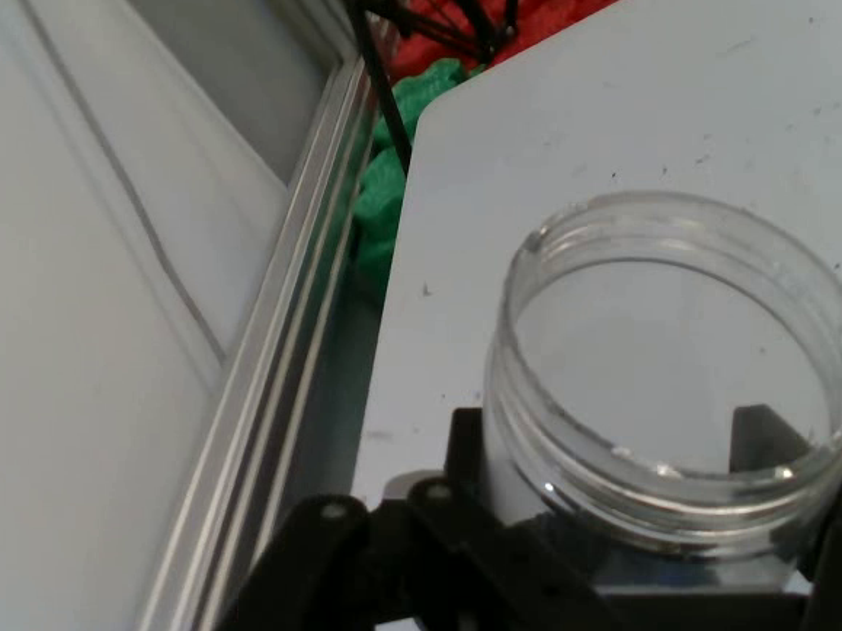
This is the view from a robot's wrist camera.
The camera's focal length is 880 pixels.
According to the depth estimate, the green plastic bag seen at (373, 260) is 35.7 in from the camera.
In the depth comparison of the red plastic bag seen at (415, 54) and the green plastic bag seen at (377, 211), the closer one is the green plastic bag.
